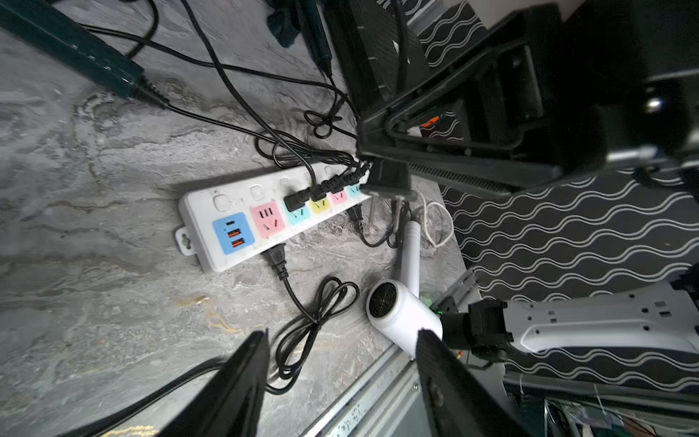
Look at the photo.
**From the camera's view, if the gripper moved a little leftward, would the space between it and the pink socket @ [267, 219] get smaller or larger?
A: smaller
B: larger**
A: smaller

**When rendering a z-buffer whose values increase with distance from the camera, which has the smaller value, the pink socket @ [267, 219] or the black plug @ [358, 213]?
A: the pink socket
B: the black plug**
A: the pink socket

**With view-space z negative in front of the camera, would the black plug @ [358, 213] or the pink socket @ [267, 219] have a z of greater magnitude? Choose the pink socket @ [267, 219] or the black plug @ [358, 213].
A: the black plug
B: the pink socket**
A: the black plug

